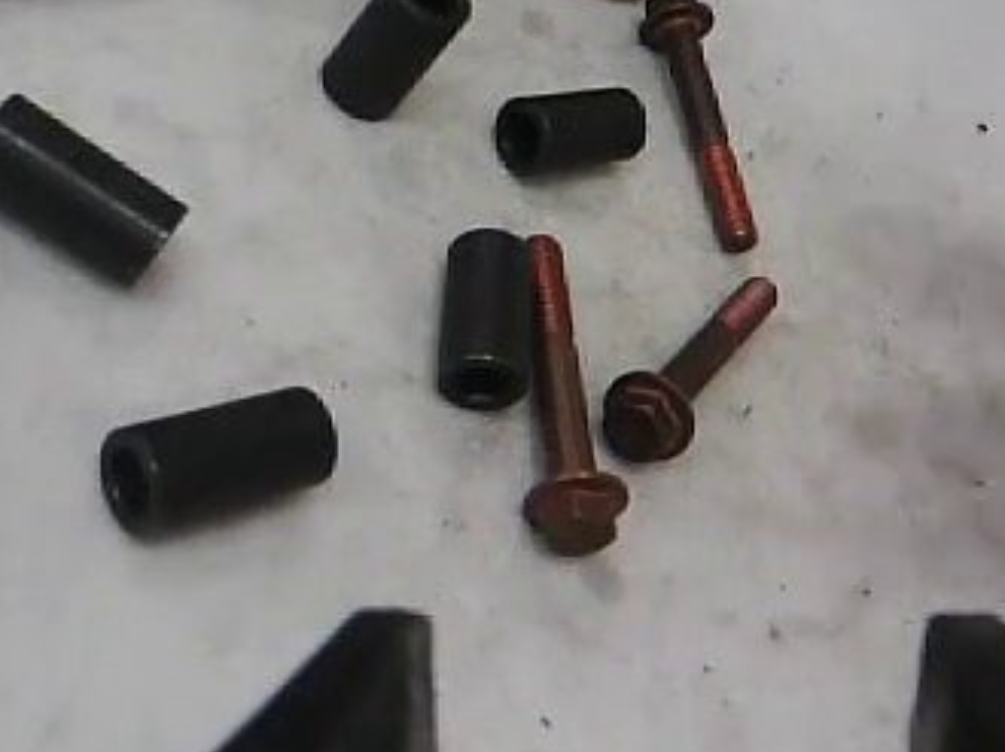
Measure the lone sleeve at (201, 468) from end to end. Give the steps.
Real size ≈ 3.8 cm
Edge pixels: (102, 492), (336, 436)
Apparent size = sqrt((336 - 102)^2 + (492 - 436)^2) = 241 px
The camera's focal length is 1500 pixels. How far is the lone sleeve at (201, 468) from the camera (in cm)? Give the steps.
Depth = focal length * real size / apparent size = 1500 * 3.8 / 241 = 23.7 cm
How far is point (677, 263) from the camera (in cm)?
35.6
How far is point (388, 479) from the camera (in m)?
0.274
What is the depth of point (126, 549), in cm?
23.7
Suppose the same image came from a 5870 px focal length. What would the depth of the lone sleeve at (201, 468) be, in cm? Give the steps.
Depth = focal length * real size / apparent size = 5870 * 3.8 / 241 = 92.6 cm
